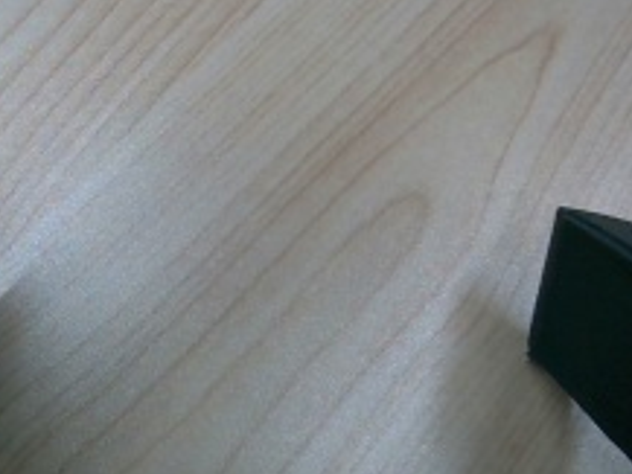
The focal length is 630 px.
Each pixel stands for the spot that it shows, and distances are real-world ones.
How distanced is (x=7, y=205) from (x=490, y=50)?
0.323 feet

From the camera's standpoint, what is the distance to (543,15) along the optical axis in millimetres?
140

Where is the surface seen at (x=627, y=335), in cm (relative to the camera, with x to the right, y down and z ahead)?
(3.4, 1.1, 7.7)

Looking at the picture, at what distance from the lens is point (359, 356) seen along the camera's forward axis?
0.103 meters

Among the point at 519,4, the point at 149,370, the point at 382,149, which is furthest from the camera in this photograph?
the point at 519,4

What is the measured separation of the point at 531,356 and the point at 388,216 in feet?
0.104

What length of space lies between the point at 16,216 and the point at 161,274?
0.028 meters

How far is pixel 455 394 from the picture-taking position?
4.08 inches

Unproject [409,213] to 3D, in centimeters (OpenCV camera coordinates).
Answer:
(1.6, -0.4, 11.6)

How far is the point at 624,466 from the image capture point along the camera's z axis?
0.104 meters

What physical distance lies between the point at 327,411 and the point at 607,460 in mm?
42

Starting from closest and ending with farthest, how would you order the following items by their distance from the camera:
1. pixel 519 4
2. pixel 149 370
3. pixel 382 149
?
pixel 149 370 → pixel 382 149 → pixel 519 4

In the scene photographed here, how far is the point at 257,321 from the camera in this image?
0.337 ft

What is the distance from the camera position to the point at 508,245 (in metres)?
0.116

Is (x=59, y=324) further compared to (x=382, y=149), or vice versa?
(x=382, y=149)

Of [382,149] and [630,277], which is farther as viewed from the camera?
[382,149]

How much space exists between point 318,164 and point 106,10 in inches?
2.15

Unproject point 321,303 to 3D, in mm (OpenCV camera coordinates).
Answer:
(1, 11, 106)

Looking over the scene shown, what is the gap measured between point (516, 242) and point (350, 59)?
4.7cm

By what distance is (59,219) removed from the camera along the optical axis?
10.4cm

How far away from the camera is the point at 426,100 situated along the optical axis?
12.6cm

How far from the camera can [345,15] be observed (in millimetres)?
132
